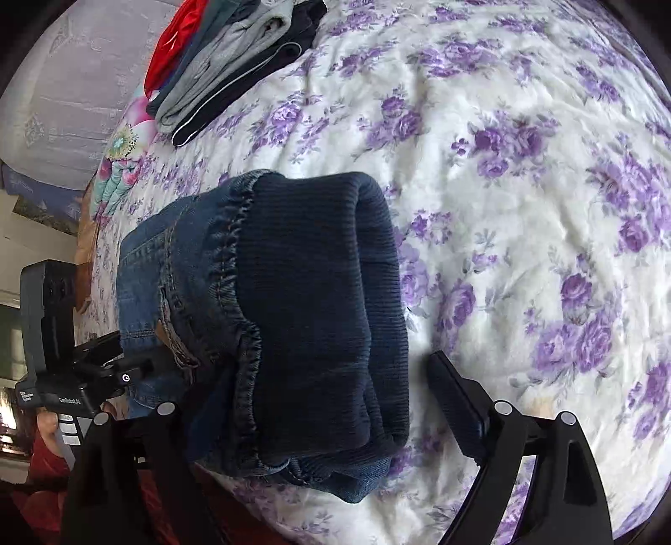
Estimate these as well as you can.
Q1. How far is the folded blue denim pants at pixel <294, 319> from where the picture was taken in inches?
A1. 3.2 inches

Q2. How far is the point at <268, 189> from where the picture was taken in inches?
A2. 3.4 inches

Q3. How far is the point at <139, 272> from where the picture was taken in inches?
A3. 5.2 inches

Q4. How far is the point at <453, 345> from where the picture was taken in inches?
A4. 3.9 inches

